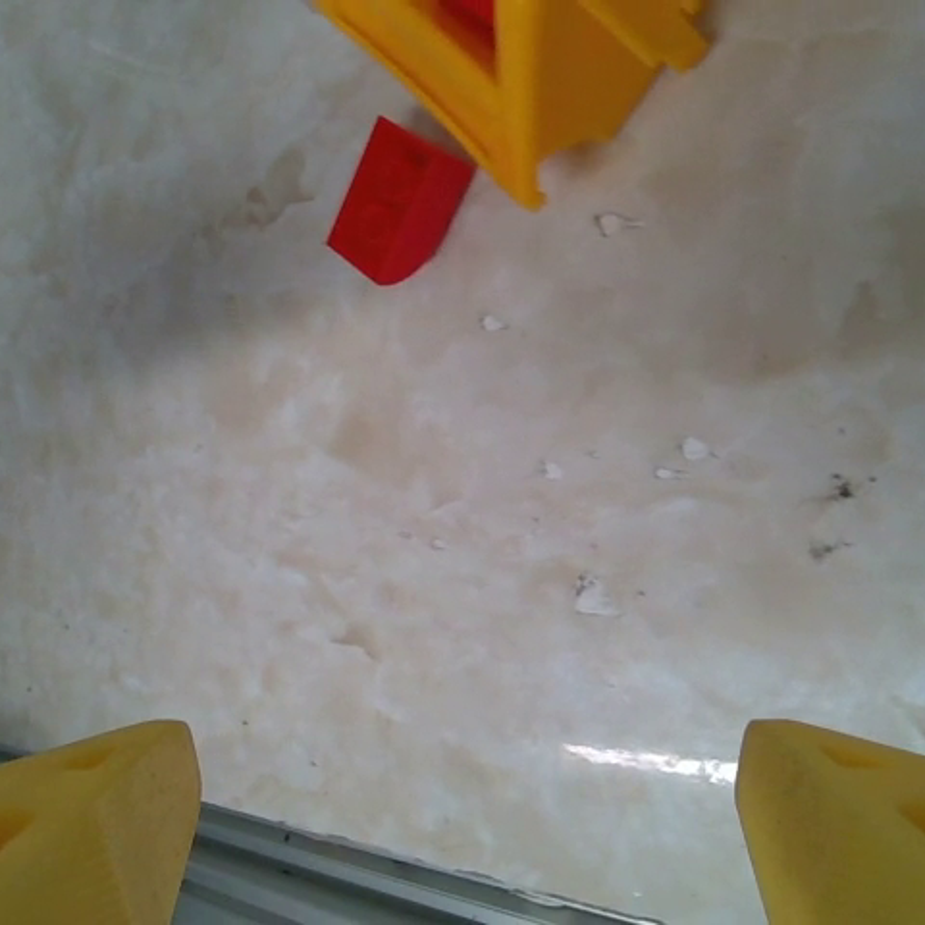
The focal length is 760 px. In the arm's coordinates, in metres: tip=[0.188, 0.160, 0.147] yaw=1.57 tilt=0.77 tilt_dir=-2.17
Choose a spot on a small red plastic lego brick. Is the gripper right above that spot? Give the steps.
Small red plastic lego brick: pixel (409, 187)
Going straight down, the gripper lands at: (789, 580)
Error right in the picture ≈ -0.116 m
Error up in the picture ≈ 0.122 m
Picture right, in the arm's axes = (cos(yaw), sin(yaw)) = (cos(1.57), sin(1.57)) = (0.001, 1.000)
Picture up, in the arm's axes = (-sin(yaw), cos(yaw)) = (-1.000, 0.001)
Move = error right × picture right + error up × picture up = -0.116 × (0.001, 1.000) + 0.122 × (-1.000, 0.001) = (-0.122, -0.116) m
Goal = tip + move = (0.188, 0.160) + (-0.122, -0.116) = (0.066, 0.044) m
Distance to move = √((-0.122)² + (-0.116)²) = 0.168 m
Lined up (within 0.02 m)? 0.168 ≥ 0.02, so no
